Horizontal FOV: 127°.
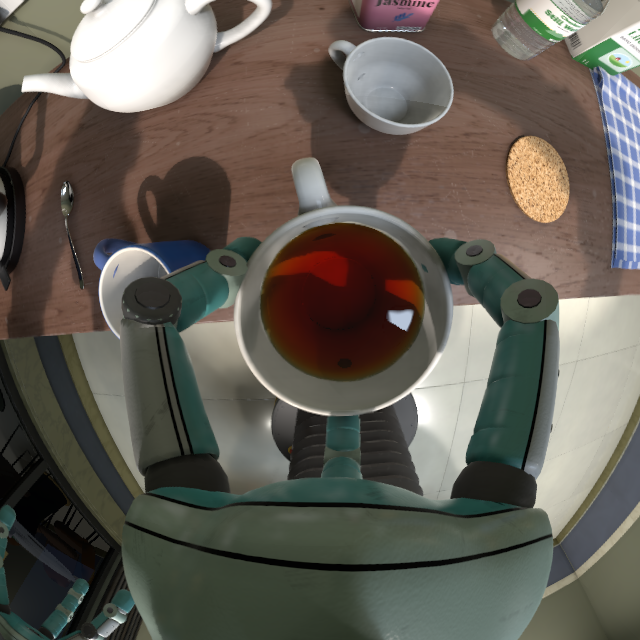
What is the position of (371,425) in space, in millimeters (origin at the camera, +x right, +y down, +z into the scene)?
(133, 272, 700)

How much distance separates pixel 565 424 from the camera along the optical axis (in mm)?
1316

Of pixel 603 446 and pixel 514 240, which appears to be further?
pixel 603 446

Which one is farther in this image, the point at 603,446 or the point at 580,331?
the point at 603,446

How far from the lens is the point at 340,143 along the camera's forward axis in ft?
0.75

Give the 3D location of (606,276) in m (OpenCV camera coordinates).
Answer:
(0.400, -0.061, 0.256)

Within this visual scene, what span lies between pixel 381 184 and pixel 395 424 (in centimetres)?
66.4

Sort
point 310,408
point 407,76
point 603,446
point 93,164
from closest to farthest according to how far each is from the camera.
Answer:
1. point 310,408
2. point 407,76
3. point 93,164
4. point 603,446

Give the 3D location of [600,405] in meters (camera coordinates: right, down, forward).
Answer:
(1.993, 0.608, 1.284)

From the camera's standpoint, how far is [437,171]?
234mm

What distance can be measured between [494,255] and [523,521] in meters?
0.08

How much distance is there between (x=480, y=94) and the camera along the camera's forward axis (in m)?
0.20

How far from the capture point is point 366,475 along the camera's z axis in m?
0.54

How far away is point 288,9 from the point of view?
6.94 inches

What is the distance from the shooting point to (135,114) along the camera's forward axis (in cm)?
21.3

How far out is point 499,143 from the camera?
0.22 meters

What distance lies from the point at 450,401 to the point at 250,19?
56.64 inches

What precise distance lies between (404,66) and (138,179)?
0.932ft

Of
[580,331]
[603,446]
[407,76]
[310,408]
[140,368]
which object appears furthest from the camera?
[603,446]

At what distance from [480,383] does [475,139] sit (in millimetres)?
1258

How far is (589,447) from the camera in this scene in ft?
4.64

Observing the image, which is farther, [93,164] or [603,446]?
[603,446]

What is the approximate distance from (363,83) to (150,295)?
0.26 metres
